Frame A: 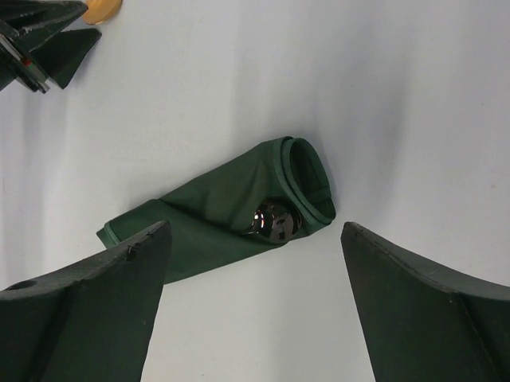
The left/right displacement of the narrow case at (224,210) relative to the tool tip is 3 cm left.
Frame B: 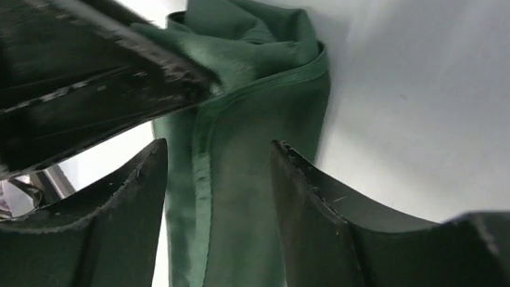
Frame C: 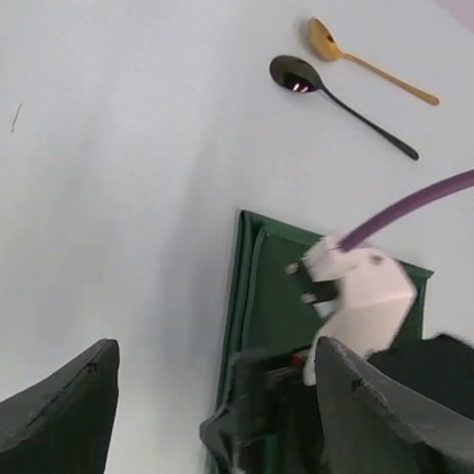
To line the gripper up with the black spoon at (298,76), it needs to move 9 cm right.
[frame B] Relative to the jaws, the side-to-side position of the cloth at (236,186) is 1 cm right.
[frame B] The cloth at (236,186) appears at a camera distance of 19 cm.
